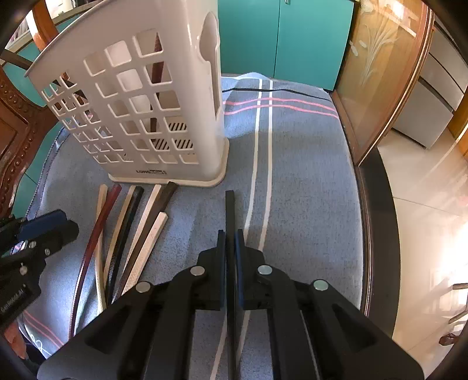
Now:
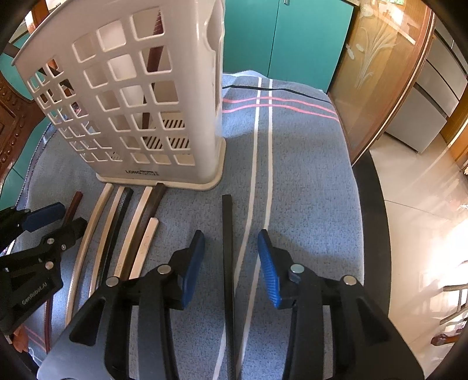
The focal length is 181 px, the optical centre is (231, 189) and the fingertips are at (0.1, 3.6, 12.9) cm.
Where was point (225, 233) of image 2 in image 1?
[227, 226]
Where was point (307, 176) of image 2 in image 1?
[305, 171]
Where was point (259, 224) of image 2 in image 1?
[259, 216]
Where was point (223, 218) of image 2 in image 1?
[226, 212]
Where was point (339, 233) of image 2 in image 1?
[338, 224]
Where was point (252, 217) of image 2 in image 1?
[252, 209]
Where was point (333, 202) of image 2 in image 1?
[330, 195]
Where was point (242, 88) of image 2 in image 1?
[244, 90]
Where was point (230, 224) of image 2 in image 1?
[233, 217]
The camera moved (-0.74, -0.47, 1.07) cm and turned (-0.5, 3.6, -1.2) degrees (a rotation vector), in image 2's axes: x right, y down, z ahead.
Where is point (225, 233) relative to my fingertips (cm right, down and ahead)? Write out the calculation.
Match in image 1: (227, 226)
Lens distortion: small
Without the rotation = (227, 226) rotated by (0.5, -3.6, 1.2) degrees = (215, 224)
Shift in x = 215 - 225 = -10 px
Pixels from centre = 215 - 231 = -16 px
Depth = (focal length * move right - pixels from centre * move ahead) / shift = (181 * (-0.74) - (-16) * 1.07) / (-10) = (-133.94 - (-17.12)) / (-10) = -116.82 / (-10) = 11.7 cm
Right of the camera = (x - centre x) * depth / focal length = (225 - 231) * 11.7 / 181 = -0.4 cm
Down from the camera = (y - centre y) * depth / focal length = (233 - 189) * 11.7 / 181 = 2.8 cm
Offset = (right, down, depth) - fingertips = (-0.4, 2.8, 11.7) - (0.1, 3.6, 12.9) = (-0.5, -0.8, -1.2) cm
Is that point where the fingertips would close? maybe
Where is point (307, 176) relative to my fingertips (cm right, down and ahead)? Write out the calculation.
Match in image 1: (305, 171)
Lens distortion: small
Without the rotation = (305, 171) rotated by (0.5, -3.6, 1.2) degrees = (292, 171)
Shift in x = 292 - 307 = -15 px
Pixels from centre = 292 - 231 = 61 px
Depth = (focal length * move right - pixels from centre * move ahead) / shift = (181 * (-0.74) - 61 * 1.07) / (-15) = (-133.94 - 65.27) / (-15) = -199.21 / (-15) = 13.3 cm
Right of the camera: about 6.0 cm
Down from the camera: about -1.0 cm
Offset = (right, down, depth) - fingertips = (6.0, -1.0, 13.3) - (0.1, 3.6, 12.9) = (5.9, -4.6, 0.4) cm
Is that point where the fingertips would close? no
